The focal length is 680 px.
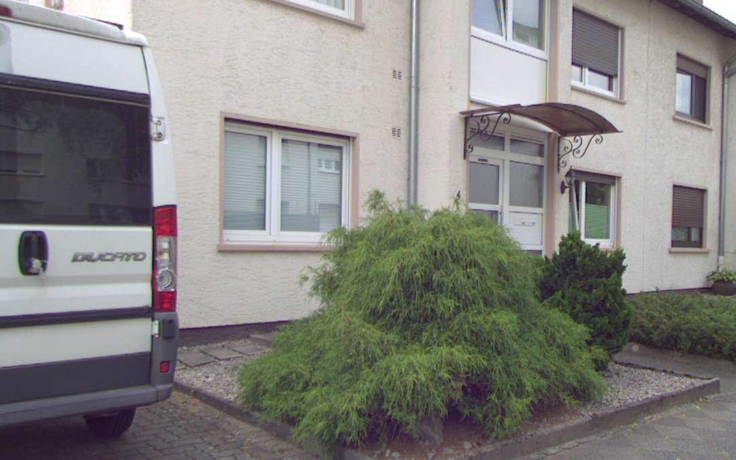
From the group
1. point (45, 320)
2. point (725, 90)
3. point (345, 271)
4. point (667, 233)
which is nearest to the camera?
point (45, 320)

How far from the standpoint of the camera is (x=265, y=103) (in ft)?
25.6

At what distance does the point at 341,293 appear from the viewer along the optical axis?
16.1ft

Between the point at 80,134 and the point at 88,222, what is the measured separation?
46cm

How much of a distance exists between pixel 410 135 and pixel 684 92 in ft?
30.0

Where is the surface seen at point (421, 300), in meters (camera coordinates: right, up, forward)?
(0.36, -0.45, 4.47)

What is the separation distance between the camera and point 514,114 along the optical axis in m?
9.69

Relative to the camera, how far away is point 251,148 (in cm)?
791

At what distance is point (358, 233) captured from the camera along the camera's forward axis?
5.24 meters

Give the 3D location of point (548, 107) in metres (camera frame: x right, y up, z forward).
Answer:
(2.73, 1.78, 10.22)

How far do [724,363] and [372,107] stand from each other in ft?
16.9

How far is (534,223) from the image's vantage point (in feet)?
33.5

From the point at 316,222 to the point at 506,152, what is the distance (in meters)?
3.04

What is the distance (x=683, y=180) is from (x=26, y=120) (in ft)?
45.9

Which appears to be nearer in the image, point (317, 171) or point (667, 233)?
point (317, 171)

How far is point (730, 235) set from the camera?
15.9 m

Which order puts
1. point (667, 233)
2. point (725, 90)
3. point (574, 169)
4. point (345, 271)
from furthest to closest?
point (725, 90), point (667, 233), point (574, 169), point (345, 271)

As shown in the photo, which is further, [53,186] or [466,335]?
[466,335]

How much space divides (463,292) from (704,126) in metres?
13.0

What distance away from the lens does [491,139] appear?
9.43 m

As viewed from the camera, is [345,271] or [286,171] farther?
[286,171]

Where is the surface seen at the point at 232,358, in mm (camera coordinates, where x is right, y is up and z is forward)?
(-1343, -1228, 6709)

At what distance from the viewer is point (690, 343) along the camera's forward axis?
784 cm
